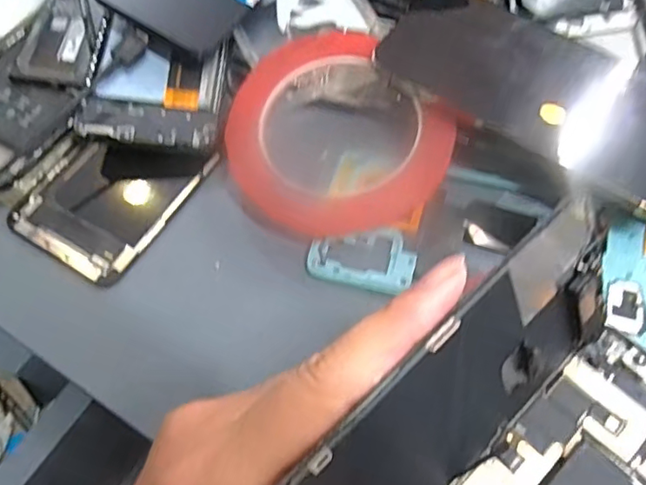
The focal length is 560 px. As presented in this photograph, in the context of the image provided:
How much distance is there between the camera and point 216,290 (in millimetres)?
270

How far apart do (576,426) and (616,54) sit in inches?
7.95

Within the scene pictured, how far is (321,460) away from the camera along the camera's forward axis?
0.497 feet

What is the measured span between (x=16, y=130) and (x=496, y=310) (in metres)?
0.27

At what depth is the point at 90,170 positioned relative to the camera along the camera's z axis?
0.32m

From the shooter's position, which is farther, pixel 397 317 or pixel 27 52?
pixel 27 52

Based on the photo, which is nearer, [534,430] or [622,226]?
[534,430]

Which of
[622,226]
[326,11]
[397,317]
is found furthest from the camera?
[326,11]

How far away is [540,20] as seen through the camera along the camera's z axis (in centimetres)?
31.2

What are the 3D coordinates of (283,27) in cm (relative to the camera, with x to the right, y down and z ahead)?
(-2.3, -12.5, 32.7)

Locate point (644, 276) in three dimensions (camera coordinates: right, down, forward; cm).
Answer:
(14.8, 1.6, 25.9)

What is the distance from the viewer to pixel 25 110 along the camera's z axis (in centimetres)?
30.9

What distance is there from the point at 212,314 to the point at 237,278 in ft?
0.07

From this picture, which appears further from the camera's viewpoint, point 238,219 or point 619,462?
point 238,219

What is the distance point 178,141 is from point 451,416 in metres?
0.19

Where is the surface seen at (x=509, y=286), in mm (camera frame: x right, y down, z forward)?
(60, 14, 180)

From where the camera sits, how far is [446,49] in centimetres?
32.0

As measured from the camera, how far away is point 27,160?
292 mm

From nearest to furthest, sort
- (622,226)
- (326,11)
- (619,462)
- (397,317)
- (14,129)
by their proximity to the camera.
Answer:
(397,317) → (619,462) → (622,226) → (14,129) → (326,11)

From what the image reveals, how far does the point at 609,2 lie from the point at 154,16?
0.25 meters

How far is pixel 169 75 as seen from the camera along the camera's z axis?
0.30 meters

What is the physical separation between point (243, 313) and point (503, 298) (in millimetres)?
129

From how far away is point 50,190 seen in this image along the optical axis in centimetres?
29.9
